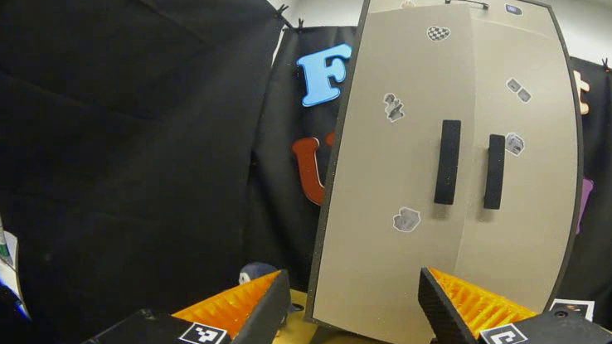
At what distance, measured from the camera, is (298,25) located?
124.5 cm

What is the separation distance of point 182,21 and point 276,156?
28.08 inches

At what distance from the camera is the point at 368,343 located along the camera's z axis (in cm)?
53.6

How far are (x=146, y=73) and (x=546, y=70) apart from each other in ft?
3.373

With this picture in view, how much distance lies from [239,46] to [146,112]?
50.9 cm

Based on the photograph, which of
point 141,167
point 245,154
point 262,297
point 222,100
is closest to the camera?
point 262,297

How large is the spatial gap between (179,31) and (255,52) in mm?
413

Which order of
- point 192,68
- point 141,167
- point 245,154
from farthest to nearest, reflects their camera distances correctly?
point 245,154 → point 192,68 → point 141,167

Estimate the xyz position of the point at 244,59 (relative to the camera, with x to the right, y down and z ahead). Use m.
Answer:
(-0.281, -0.527, 1.009)

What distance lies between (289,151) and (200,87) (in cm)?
46.6

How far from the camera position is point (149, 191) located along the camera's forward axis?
0.736 m

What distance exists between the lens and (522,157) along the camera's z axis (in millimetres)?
321

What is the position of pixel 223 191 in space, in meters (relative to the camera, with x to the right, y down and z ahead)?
(-0.324, 0.086, 0.998)

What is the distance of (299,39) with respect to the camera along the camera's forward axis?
1.199 m

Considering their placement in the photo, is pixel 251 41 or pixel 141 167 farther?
pixel 251 41

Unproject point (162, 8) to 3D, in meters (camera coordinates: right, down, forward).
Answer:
(-0.510, -0.576, 0.616)

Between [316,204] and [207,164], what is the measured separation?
1.499 feet

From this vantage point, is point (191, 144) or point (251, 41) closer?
point (191, 144)

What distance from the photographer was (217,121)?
0.945m

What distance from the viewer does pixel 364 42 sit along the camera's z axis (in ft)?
1.624

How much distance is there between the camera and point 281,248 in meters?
1.091

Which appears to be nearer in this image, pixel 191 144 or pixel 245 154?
pixel 191 144

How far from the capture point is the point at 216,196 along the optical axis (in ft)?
3.180
